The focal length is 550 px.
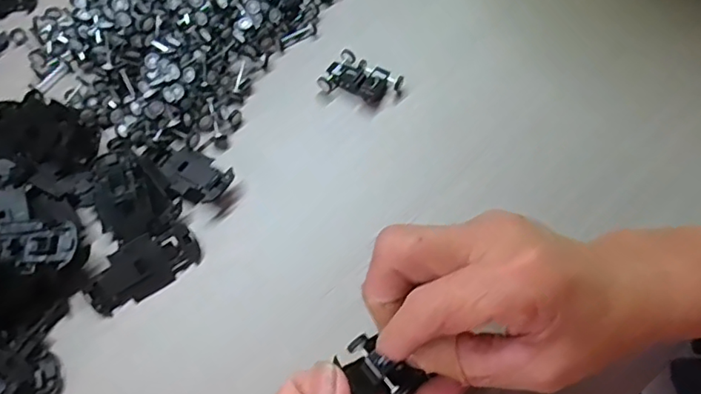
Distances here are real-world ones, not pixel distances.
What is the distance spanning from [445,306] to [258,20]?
0.251 metres

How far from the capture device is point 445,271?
217 millimetres

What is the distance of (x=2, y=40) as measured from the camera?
0.385 meters

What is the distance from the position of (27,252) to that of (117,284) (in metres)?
0.048

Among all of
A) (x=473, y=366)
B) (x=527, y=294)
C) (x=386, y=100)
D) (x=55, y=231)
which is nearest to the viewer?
(x=527, y=294)

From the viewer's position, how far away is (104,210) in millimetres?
322

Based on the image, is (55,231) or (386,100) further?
(386,100)

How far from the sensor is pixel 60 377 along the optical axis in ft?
0.950

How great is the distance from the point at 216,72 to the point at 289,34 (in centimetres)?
6.1

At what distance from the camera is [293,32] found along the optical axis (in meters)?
0.386

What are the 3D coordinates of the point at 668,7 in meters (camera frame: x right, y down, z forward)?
(0.260, -0.155, 0.452)

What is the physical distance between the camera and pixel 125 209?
12.74 inches

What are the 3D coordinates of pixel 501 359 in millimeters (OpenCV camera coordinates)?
(59, 64, 218)

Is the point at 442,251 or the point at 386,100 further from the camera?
the point at 386,100

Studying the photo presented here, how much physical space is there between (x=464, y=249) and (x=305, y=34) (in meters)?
0.234

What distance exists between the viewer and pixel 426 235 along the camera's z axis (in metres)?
0.216

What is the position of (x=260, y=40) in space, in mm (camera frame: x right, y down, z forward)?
(-62, -107, 379)

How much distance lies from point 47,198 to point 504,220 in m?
0.260

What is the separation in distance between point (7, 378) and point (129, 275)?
74 mm

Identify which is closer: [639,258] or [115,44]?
[639,258]

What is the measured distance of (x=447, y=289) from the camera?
205 millimetres

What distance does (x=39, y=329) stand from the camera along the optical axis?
295 millimetres

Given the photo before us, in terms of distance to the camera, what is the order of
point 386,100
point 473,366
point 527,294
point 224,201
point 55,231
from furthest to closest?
point 386,100
point 224,201
point 55,231
point 473,366
point 527,294
